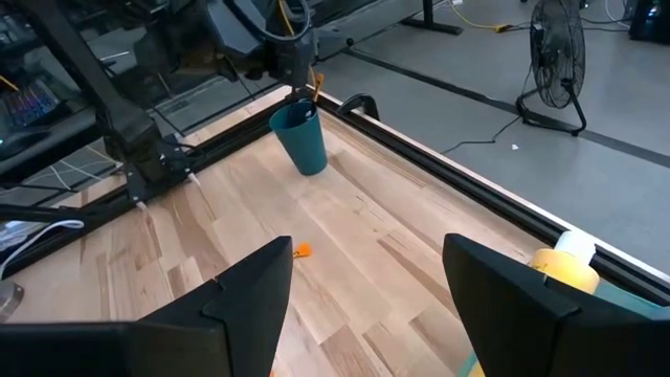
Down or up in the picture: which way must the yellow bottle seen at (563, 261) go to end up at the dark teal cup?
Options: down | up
up
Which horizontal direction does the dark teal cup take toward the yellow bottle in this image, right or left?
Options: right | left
right
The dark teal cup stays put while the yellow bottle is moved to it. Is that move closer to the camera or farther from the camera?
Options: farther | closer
farther
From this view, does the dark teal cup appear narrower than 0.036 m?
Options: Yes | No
No
